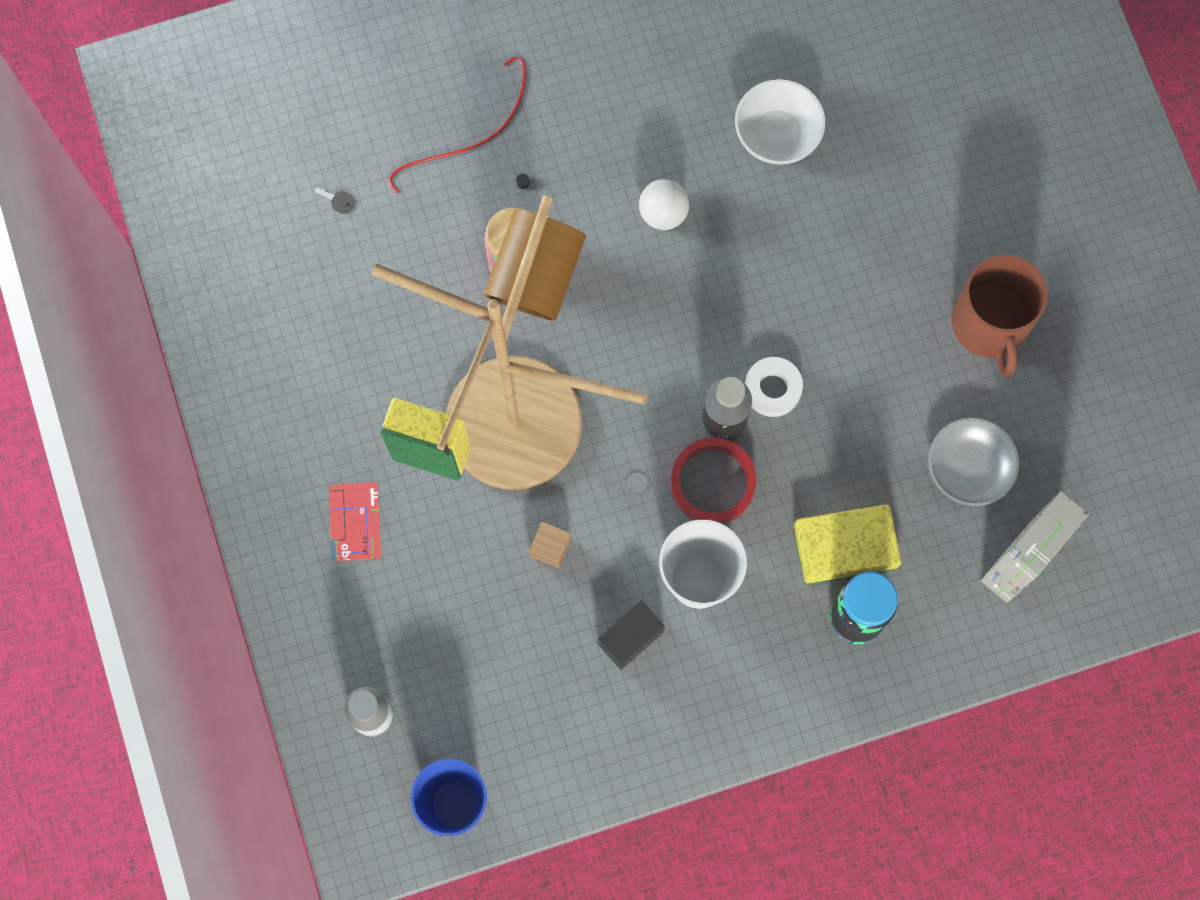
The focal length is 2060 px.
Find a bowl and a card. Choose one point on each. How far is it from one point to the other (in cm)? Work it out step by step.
Bowl: pixel (973, 462), depth ≈ 228.0 cm
Card: pixel (354, 521), depth ≈ 227.0 cm
Difference in the image plane ≈ 68.7 cm
Depth difference = 228.0 - 227.0 = 1.0 cm
Straight-line distance = √(difference in the image plane² + depth difference²) = √(68.7² + 1.0²) = 68.7 cm
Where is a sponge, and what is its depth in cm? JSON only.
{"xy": [422, 438], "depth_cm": 190.4}
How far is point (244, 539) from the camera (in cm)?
226.6
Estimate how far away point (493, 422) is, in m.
2.283
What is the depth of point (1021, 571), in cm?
211.4
